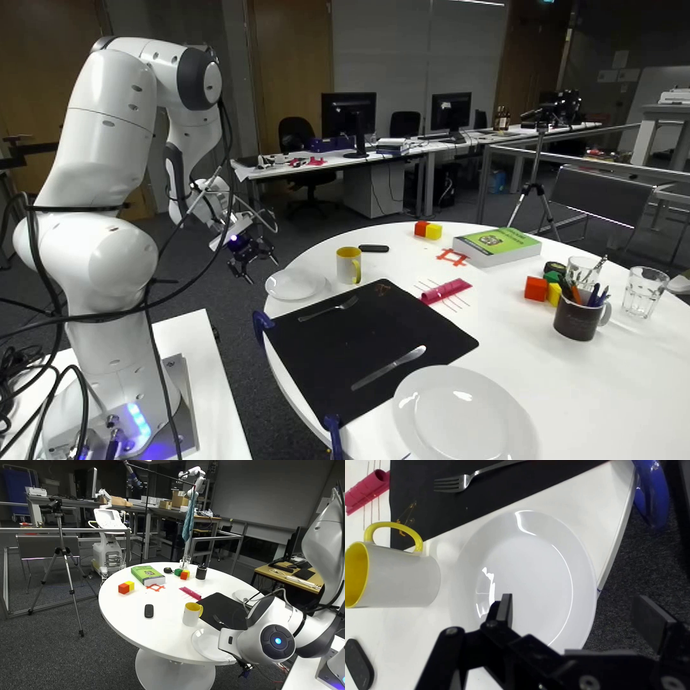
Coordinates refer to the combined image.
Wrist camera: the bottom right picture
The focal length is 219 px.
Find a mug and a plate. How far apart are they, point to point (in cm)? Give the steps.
Mug: pixel (399, 576), depth: about 27.4 cm
Plate: pixel (531, 565), depth: about 25.2 cm
Offset across the image: about 16.6 cm
Depth offset = 27.4 - 25.2 = 2.2 cm
Distance = sqrt(offset across the image^2 + depth offset^2) = sqrt(16.6^2 + 2.2^2) = 16.7 cm
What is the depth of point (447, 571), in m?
0.324
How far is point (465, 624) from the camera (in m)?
0.288
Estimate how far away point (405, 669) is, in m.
0.343
